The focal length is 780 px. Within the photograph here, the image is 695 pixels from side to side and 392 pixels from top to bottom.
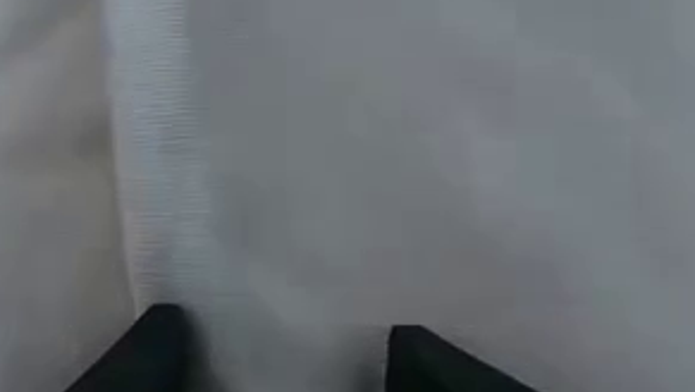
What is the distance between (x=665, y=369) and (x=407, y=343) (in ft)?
0.144

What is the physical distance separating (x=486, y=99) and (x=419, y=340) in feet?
0.139

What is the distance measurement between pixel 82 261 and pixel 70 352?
1.3cm

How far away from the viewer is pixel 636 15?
0.435 feet

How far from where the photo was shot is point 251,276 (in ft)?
0.361

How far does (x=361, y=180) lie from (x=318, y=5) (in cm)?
2.8

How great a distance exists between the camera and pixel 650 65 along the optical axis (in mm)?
130

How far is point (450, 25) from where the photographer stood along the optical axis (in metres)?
0.127

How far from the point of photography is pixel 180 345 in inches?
3.72

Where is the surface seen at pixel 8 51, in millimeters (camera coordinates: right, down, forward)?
(-48, -20, 103)

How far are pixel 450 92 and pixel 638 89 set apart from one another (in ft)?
0.096

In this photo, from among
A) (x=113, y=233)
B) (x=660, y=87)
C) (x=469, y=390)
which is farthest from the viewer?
(x=660, y=87)

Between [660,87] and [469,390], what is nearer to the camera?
[469,390]

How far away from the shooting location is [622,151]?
0.412 ft

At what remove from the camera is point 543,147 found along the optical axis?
0.124 metres

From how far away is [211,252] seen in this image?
0.109 metres

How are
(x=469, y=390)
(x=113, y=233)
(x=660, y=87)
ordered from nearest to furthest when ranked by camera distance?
(x=469, y=390) < (x=113, y=233) < (x=660, y=87)

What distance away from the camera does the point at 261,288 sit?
0.360 ft

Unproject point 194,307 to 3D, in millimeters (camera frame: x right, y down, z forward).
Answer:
(-22, 16, 106)

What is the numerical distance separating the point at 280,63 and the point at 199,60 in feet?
0.041

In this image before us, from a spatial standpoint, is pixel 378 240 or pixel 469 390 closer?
pixel 469 390

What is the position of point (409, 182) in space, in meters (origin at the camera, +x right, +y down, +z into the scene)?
(0.009, -0.002, 0.119)
